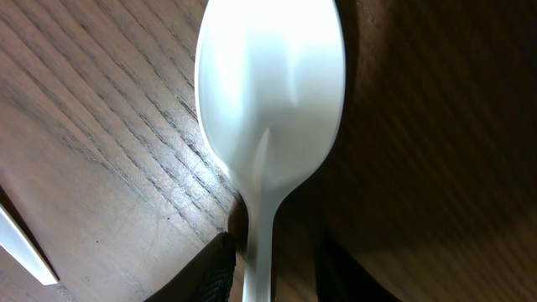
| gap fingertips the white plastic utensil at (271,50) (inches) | 2.5 |
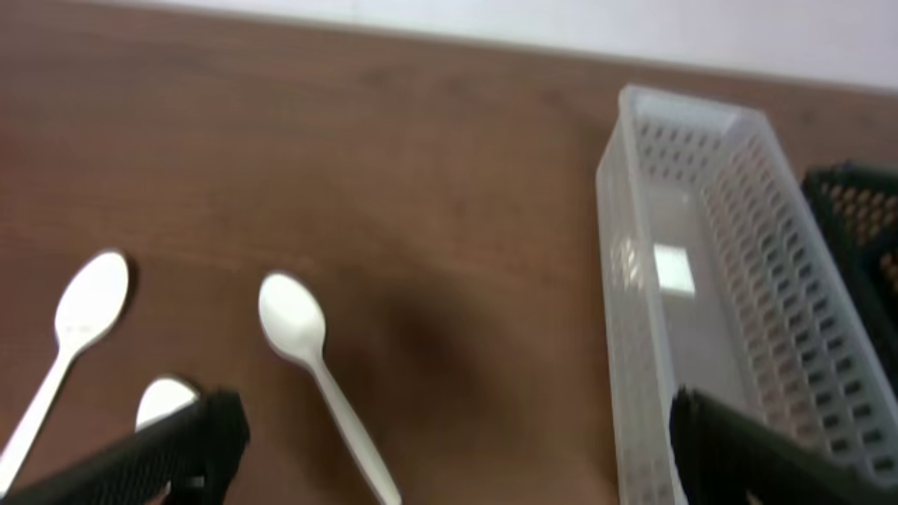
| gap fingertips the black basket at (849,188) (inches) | 17.3 |
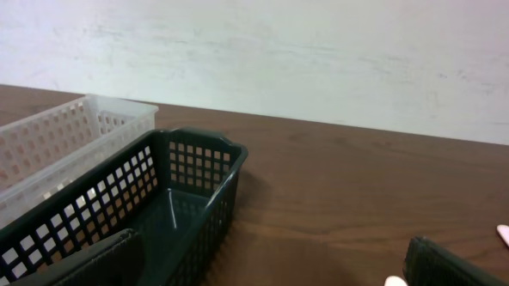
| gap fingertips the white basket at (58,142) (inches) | 15.5 |
